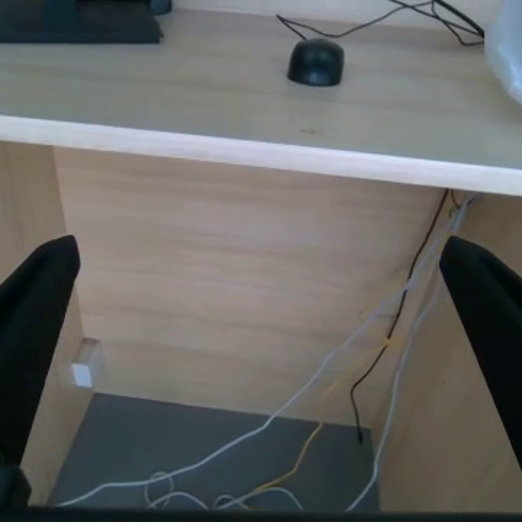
### What's the depth to the black mouse at (318, 57) (cm)?
Roughly 42.1 cm from the viewpoint.

### The black mouse at (318, 57) — how wide is it in reality (cm)?
I'd say 4.7 cm.

